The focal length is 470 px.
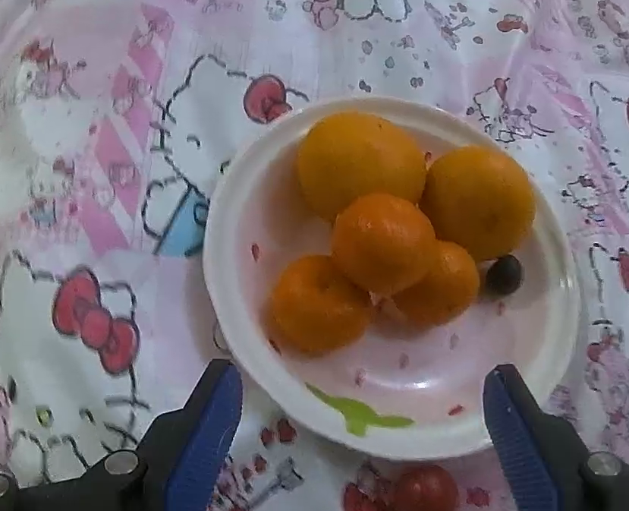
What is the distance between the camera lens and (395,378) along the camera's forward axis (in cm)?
22.2

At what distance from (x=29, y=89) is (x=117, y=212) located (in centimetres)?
10.2

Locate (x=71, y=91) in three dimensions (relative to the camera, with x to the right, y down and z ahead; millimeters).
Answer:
(-136, -89, 223)

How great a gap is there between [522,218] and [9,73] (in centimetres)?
30.9

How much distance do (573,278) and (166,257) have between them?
0.22 metres

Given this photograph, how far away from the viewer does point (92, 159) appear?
0.691 ft

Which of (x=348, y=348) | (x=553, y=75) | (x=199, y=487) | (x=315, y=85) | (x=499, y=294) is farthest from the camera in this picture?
(x=553, y=75)

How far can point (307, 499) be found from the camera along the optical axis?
18.4 cm

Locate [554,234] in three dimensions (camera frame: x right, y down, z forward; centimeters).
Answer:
(14.1, -1.3, 25.0)

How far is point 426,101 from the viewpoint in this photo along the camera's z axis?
28.4 cm

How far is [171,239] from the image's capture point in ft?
0.69

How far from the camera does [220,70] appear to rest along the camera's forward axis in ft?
0.88

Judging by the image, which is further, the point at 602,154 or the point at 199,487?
the point at 602,154

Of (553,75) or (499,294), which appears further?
(553,75)

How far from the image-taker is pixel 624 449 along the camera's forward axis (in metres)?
0.21

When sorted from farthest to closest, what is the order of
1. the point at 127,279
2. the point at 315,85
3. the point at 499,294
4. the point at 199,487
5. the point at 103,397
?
the point at 315,85, the point at 499,294, the point at 127,279, the point at 103,397, the point at 199,487

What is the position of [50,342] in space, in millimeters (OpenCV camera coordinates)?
(-112, 36, 172)

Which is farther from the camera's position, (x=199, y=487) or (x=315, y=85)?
(x=315, y=85)

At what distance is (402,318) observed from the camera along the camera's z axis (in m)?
0.24

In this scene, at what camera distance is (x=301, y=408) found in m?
0.18

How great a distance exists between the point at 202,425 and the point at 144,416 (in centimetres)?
10.0

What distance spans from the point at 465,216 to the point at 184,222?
13.5 centimetres

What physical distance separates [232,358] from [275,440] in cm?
4.0
